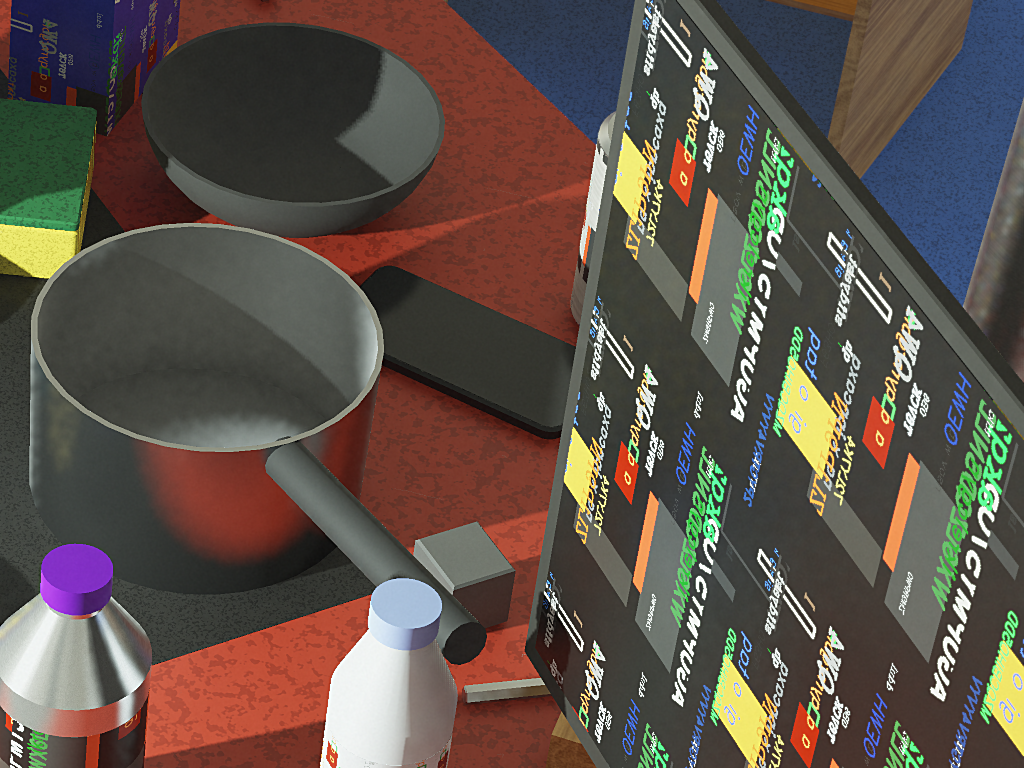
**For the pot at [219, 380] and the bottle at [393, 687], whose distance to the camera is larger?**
the pot

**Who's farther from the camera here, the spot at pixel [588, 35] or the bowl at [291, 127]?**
the spot at pixel [588, 35]

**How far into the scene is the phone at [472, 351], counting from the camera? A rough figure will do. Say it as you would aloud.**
one hundred ninety-six centimetres

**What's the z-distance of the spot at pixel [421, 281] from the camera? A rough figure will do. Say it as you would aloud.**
two hundred centimetres

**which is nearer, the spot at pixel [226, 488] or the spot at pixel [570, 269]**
the spot at pixel [226, 488]

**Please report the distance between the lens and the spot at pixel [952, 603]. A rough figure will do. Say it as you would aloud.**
one hundred twenty-nine centimetres

